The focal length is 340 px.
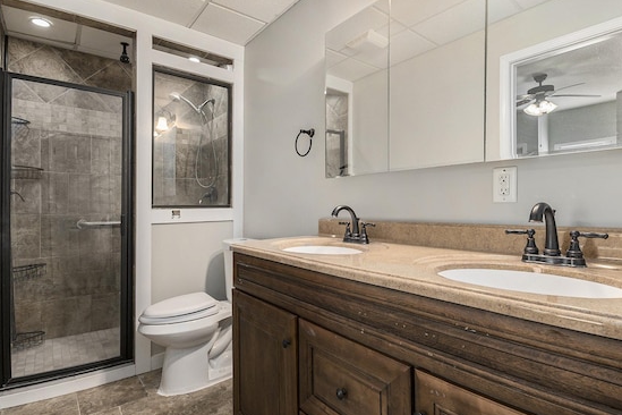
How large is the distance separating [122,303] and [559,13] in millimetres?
2699

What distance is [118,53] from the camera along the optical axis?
9.07 ft

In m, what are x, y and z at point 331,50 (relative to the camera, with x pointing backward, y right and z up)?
(-1.84, 0.12, 0.87)

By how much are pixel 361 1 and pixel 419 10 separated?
421 millimetres

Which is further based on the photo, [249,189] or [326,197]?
[249,189]

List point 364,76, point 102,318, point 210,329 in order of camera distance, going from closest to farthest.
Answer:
1. point 364,76
2. point 210,329
3. point 102,318

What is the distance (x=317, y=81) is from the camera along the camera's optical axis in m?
2.00

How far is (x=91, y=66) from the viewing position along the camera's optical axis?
2.80 metres

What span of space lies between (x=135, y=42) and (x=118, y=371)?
85.4 inches

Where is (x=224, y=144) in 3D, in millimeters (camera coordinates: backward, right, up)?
(-2706, -690, 510)

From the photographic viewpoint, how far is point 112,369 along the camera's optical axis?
219 centimetres

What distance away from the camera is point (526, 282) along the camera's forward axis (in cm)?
92

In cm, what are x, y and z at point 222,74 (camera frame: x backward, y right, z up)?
(-265, -70, 106)

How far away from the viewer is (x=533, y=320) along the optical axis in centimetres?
55

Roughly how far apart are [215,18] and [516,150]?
2123 millimetres

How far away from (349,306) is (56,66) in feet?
10.1

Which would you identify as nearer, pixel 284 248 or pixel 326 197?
pixel 284 248

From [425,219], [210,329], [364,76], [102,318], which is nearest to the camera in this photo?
[425,219]

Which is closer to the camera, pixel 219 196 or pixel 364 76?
pixel 364 76

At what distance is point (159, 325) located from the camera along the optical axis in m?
1.86

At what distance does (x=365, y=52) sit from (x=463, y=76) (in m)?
0.57

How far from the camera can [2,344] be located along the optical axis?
191cm

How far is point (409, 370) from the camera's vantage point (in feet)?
2.44
